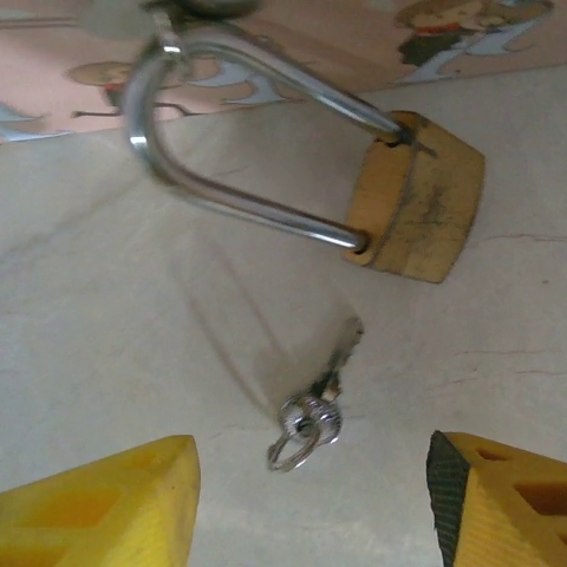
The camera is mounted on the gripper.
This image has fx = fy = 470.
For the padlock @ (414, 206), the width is 0.9 in.
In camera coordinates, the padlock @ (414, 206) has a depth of 3.4 in.
